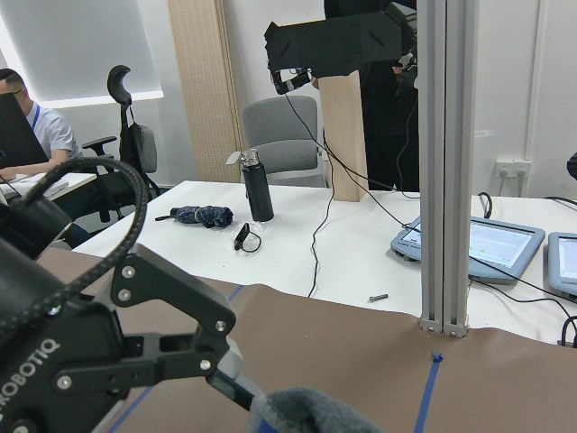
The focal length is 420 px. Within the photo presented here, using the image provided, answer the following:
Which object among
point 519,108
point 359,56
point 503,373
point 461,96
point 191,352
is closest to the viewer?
point 191,352

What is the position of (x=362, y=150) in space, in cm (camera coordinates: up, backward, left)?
(20.8, -133.6, -23.5)

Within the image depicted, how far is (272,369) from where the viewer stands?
2.138 ft

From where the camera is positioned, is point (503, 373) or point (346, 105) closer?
point (503, 373)

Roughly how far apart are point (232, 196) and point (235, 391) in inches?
53.59

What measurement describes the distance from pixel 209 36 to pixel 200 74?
25.7cm

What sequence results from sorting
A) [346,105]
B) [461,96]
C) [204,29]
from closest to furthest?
[461,96]
[346,105]
[204,29]

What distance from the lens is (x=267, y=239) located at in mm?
1231

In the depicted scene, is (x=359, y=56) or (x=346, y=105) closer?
(x=359, y=56)

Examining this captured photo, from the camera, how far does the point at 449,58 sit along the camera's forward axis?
47.9cm

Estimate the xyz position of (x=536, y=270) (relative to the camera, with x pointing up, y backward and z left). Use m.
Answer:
(-0.119, -0.905, -0.537)

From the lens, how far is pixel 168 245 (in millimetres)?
1299

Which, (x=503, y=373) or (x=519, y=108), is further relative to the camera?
(x=519, y=108)

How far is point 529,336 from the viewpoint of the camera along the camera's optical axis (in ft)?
2.482

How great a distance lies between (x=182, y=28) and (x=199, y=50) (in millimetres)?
171

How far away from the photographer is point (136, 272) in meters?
0.198

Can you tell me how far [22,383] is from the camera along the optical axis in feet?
0.596

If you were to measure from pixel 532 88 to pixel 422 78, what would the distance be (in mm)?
1953

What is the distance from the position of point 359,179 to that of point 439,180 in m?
0.785

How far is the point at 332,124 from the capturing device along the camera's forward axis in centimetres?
128.3

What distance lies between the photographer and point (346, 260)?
107.0cm

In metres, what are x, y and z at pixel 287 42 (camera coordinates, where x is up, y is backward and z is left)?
(0.502, -1.214, 0.007)

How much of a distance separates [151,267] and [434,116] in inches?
16.63
